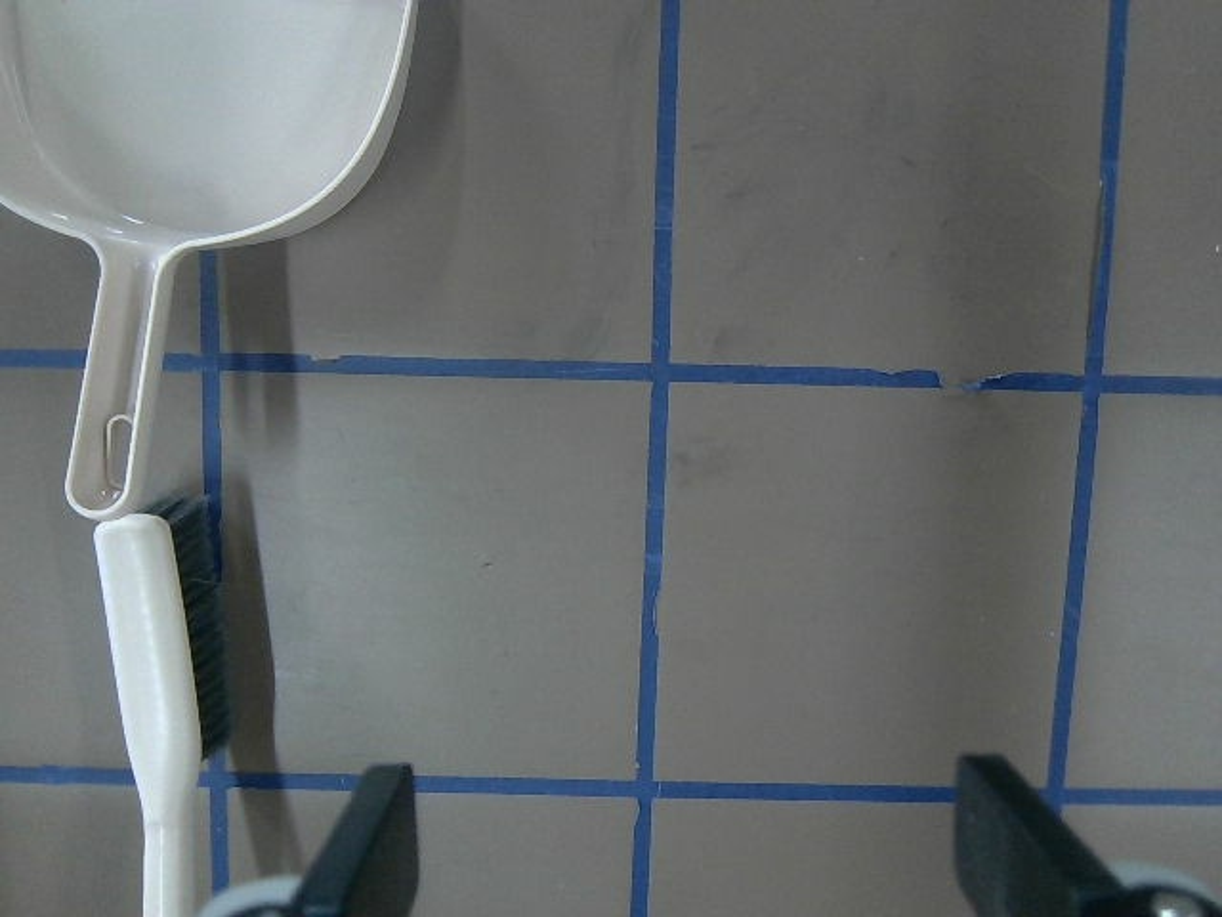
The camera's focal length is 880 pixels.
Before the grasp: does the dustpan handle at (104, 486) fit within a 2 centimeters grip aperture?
No.

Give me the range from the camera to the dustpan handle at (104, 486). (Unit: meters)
~0.437 meters.

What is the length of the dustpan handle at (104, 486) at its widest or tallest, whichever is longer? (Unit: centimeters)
~13.3 centimeters.

